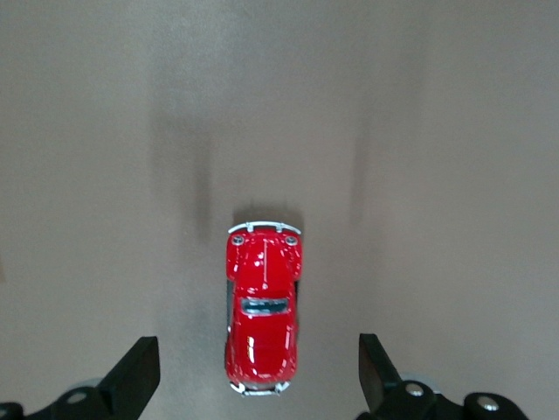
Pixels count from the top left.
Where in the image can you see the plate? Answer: The camera can't see the plate from here.
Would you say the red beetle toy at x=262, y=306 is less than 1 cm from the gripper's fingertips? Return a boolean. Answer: false
